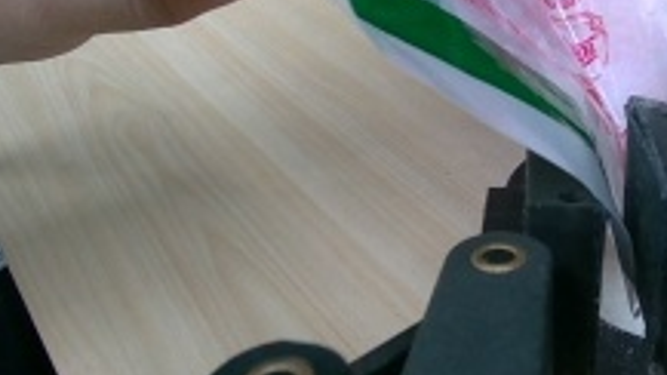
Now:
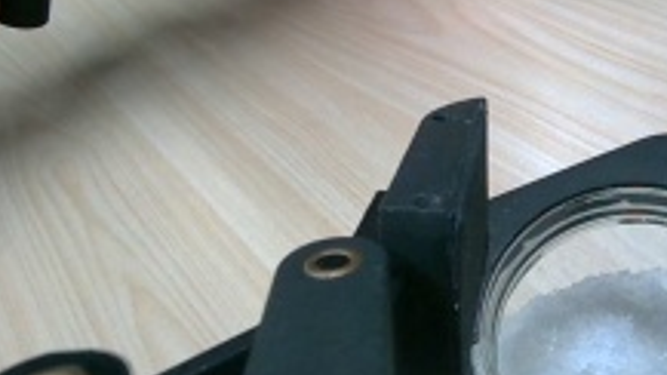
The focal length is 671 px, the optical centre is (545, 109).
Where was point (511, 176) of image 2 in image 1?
hidden
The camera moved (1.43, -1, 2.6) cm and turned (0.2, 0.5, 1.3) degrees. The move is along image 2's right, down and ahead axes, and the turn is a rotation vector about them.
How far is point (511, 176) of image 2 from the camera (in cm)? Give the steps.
Same point in image 1: hidden, so can't triangulate
Estimated depth ≈ 25.9 cm
